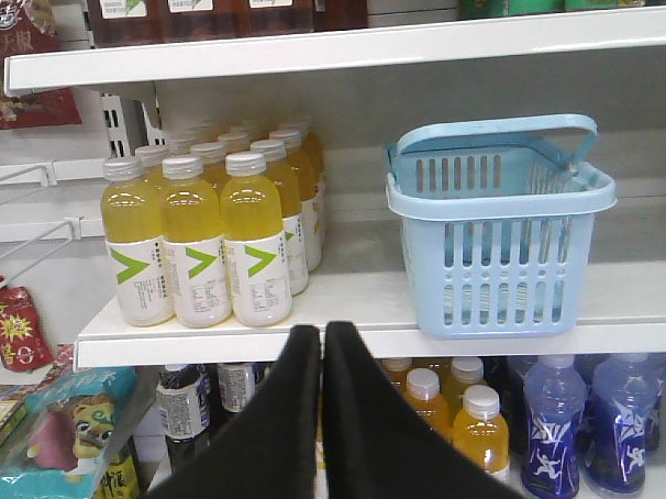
Input: Now determine: the point at column 437, row 131 or the point at column 146, row 346, which is farther from the camera?
Output: the point at column 146, row 346
Input: I'd like the distance from the camera to the point at column 572, row 45. I need it in centimetres.
Output: 44.6 cm
Input: Let me know the depth of the point at column 551, row 435. I need it in centimetres.
Output: 68.2 cm
